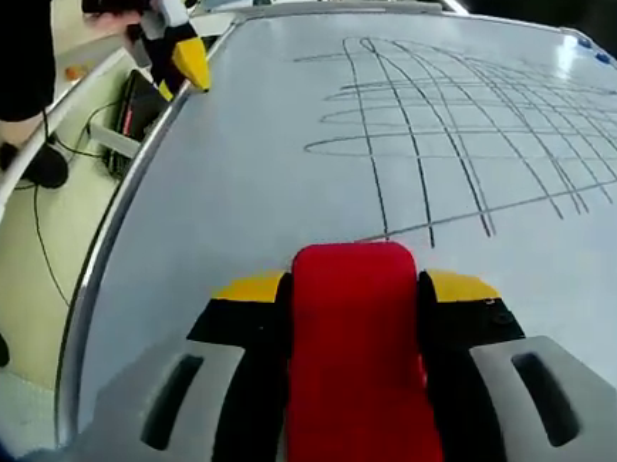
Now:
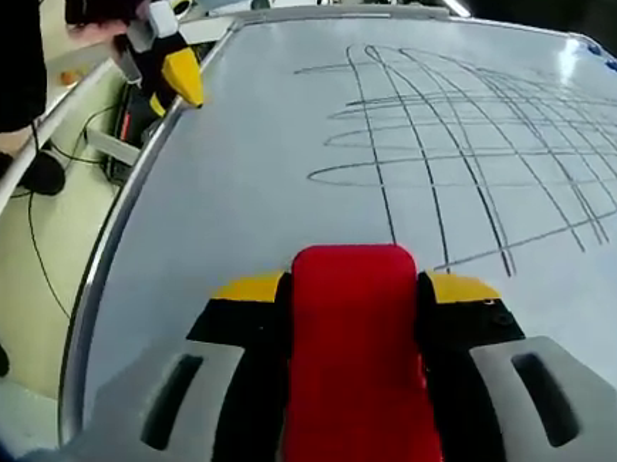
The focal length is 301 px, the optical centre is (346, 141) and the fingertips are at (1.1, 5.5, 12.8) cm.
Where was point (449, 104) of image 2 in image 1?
[437, 88]
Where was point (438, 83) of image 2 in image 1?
[427, 70]
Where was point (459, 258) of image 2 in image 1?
[441, 217]
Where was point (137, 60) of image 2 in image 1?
[148, 48]
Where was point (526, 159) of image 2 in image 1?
[508, 137]
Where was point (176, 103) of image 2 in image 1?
[184, 87]
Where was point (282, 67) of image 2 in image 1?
[281, 57]
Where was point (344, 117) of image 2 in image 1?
[338, 98]
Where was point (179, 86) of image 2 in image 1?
[188, 71]
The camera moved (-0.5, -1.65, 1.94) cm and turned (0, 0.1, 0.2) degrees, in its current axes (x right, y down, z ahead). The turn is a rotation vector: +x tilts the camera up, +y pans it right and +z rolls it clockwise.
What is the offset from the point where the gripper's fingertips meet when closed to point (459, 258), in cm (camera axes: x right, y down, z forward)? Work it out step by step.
Match in image 1: (441, 217)
Lens distortion: too large to triangulate
Depth by eye ≈ 13.5 cm
Right of the camera ≈ 5.7 cm
Down from the camera ≈ 5.8 cm
From the fingertips = (right, down, depth) - fingertips = (5.7, 5.8, 13.5) - (1.1, 5.5, 12.8) = (4.6, 0.3, 0.7) cm
Between the fingers? maybe
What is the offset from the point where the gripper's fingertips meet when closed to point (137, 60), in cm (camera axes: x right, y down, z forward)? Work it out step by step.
Match in image 1: (148, 48)
Lens distortion: too large to triangulate
Depth by eye ≈ 21.4 cm
Right of the camera ≈ -18.6 cm
Down from the camera ≈ -7.2 cm
From the fingertips = (right, down, depth) - fingertips = (-18.6, -7.2, 21.4) - (1.1, 5.5, 12.8) = (-19.7, -12.7, 8.6) cm
Between the fingers? no
